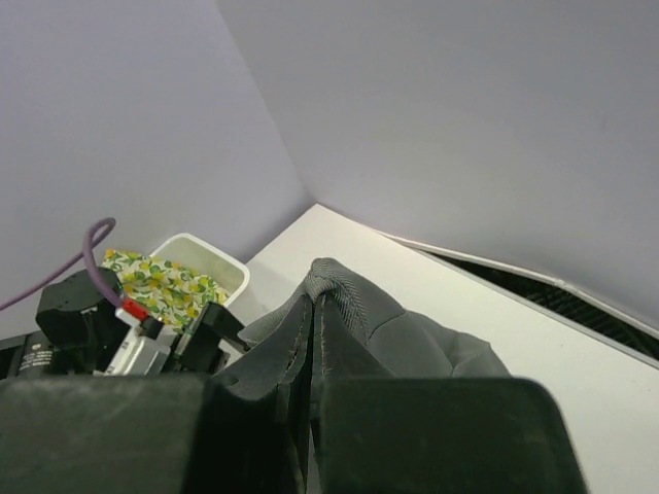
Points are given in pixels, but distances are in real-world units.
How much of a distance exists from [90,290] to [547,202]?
58.0 centimetres

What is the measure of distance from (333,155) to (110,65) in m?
0.434

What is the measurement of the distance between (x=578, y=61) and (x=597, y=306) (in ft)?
1.361

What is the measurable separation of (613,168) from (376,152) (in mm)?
387

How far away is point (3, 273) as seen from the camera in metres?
0.685

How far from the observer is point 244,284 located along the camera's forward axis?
27.06 inches

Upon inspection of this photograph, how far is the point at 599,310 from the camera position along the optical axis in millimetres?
668

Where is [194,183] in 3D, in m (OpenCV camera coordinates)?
(-0.290, -0.140, 0.857)

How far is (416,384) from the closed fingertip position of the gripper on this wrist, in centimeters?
11.7

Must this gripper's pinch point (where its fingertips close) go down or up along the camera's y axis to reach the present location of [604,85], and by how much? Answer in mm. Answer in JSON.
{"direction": "up", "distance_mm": 191}

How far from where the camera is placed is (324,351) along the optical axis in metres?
0.091

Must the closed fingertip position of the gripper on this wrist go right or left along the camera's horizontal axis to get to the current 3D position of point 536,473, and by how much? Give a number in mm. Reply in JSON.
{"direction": "right", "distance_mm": 20}

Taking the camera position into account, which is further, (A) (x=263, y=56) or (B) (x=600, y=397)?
(A) (x=263, y=56)

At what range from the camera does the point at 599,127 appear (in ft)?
1.492

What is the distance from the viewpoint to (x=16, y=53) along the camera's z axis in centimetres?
59.7

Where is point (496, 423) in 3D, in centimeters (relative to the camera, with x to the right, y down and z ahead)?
(1.3, 1.3, 3.1)

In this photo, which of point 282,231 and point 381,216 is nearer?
point 381,216

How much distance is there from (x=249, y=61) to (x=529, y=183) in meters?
0.585

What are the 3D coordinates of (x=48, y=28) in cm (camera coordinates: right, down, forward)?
(-42.9, -33.6, 61.0)

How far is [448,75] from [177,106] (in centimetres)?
51.3

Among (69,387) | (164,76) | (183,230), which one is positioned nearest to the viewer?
(69,387)

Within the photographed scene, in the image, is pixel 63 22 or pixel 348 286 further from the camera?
pixel 63 22

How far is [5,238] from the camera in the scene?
67.0 cm

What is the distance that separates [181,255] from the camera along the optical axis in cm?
85.7

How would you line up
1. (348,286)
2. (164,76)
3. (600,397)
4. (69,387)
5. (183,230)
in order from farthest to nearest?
(183,230), (164,76), (600,397), (348,286), (69,387)

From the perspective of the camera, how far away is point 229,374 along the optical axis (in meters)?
0.078

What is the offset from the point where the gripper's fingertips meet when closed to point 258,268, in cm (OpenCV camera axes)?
(-16.4, 2.3, 80.1)
